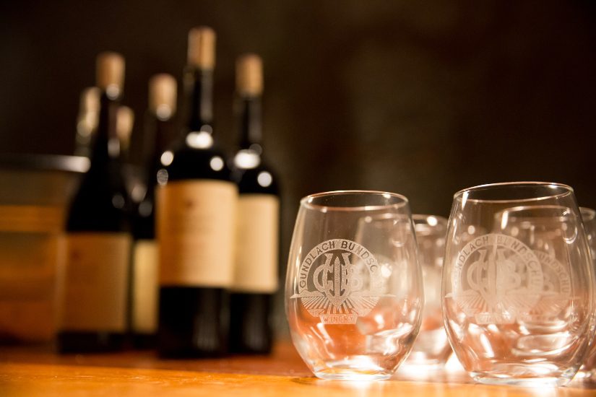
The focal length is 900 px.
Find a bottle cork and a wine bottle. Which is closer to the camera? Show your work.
Bottle cork: pixel (162, 95), depth ≈ 101.5 cm
Wine bottle: pixel (196, 221), depth ≈ 76.2 cm
Depths: 76.2 < 101.5
Closer: wine bottle
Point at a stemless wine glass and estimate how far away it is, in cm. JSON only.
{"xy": [353, 284], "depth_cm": 55.6}
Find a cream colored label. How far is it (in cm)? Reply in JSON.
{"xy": [196, 232], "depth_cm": 76.2}
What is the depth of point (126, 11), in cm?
122.8
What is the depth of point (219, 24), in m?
1.190
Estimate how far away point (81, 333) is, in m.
0.841
